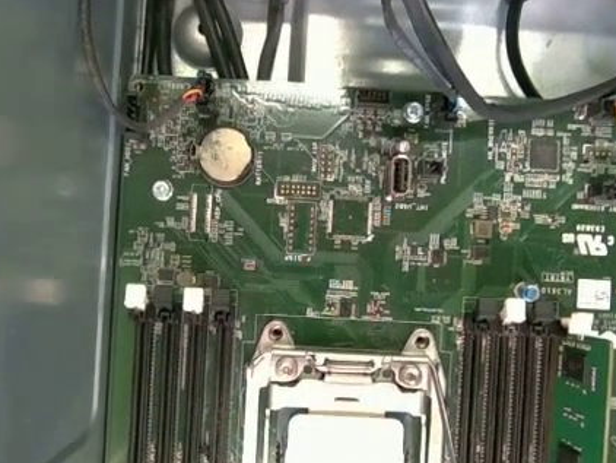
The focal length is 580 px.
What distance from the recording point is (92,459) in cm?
20.7

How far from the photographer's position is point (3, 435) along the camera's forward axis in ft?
0.47

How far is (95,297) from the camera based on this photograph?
0.21 meters

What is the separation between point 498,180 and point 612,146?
47mm

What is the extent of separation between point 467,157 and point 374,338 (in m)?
0.08

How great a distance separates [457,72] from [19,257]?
0.14m

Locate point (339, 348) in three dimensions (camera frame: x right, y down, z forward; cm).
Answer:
(1.2, 4.5, 21.9)

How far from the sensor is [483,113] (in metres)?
0.21

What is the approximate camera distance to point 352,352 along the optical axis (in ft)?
0.71

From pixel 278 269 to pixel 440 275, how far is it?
0.204 ft

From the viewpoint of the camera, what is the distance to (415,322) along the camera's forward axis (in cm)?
22.1

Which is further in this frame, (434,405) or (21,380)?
(434,405)

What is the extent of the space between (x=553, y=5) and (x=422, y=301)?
136 mm

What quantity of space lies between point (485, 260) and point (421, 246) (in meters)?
0.03

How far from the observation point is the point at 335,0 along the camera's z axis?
0.24 meters

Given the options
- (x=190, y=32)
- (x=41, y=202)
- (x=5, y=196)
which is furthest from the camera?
(x=190, y=32)

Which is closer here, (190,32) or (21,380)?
(21,380)

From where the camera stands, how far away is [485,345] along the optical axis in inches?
8.57

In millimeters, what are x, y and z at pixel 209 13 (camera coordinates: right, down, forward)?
(-39, -87, 236)

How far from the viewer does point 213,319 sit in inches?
8.20

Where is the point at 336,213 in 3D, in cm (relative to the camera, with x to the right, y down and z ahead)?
(1.1, -0.6, 22.3)

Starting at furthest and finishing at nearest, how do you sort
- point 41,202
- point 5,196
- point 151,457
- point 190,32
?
point 190,32
point 151,457
point 41,202
point 5,196

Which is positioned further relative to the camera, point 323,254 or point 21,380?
point 323,254
